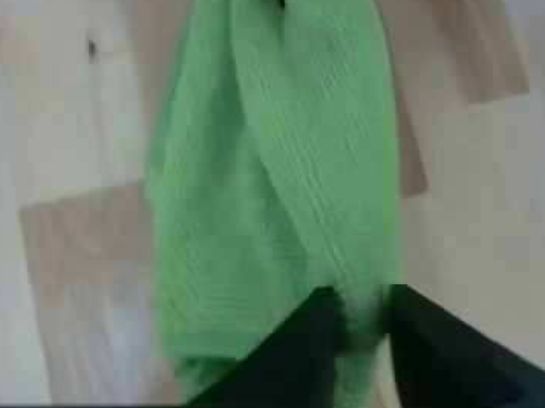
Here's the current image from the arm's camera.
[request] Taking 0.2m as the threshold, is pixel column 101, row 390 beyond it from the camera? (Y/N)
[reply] N
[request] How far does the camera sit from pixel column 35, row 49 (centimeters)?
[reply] around 17.6cm
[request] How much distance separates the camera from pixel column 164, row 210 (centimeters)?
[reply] around 14.2cm
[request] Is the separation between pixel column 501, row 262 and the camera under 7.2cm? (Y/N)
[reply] N
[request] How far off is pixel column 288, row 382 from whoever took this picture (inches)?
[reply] around 2.5in
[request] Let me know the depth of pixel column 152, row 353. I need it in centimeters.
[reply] around 15.8cm
